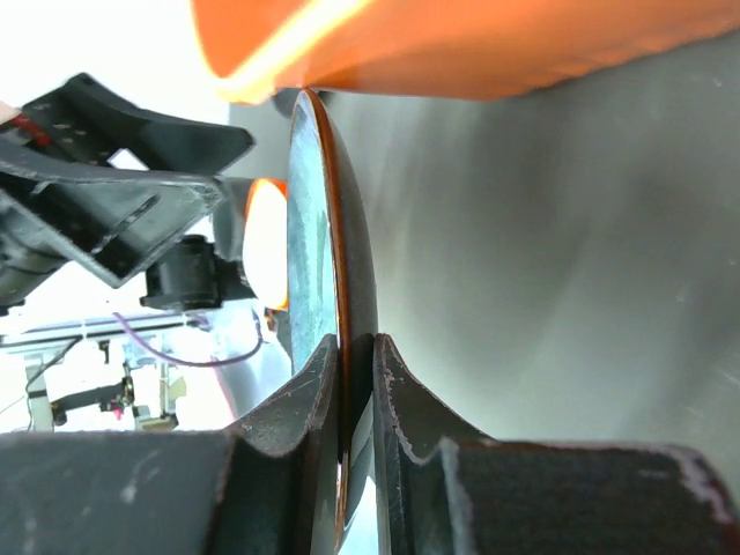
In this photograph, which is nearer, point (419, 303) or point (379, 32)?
point (379, 32)

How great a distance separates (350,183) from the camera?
0.477 ft

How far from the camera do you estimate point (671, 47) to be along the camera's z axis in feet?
0.636

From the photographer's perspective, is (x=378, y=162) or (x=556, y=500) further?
(x=378, y=162)

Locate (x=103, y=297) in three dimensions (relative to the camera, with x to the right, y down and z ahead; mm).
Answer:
(-307, 19, 517)

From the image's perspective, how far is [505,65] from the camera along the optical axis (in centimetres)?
17.8

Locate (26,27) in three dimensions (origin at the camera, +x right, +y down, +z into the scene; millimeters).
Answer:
(-457, -338, 597)

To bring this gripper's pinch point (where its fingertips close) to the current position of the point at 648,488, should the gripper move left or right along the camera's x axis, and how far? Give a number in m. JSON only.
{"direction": "right", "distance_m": 0.023}

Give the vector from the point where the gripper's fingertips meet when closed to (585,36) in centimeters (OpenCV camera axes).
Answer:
(7.7, -10.4, 0.3)

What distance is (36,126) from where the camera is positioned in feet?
0.850

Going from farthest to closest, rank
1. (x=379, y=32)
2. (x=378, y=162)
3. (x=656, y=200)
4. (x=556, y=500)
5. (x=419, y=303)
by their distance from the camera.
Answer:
1. (x=378, y=162)
2. (x=419, y=303)
3. (x=656, y=200)
4. (x=379, y=32)
5. (x=556, y=500)

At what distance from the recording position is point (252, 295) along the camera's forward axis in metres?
0.582

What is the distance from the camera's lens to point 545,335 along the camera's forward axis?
0.857 feet

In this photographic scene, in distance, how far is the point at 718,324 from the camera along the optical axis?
7.42 inches

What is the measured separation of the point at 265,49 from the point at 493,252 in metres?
0.193

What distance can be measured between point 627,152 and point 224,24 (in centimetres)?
20.1

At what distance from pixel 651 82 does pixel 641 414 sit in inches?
6.13

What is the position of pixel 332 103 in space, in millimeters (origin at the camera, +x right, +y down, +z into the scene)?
(-37, -174, 442)

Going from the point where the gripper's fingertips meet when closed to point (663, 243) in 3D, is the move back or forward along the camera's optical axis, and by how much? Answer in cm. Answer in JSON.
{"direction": "forward", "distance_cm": 5.5}

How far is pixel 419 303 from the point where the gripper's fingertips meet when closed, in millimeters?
211

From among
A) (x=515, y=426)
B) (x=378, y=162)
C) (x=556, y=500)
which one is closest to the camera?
(x=556, y=500)

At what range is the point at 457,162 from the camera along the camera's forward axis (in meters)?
0.308

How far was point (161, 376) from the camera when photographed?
1468 millimetres

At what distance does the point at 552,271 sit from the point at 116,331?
833mm

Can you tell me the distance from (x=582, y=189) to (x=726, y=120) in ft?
0.215

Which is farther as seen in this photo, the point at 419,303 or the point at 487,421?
the point at 419,303

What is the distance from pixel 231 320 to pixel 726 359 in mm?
713
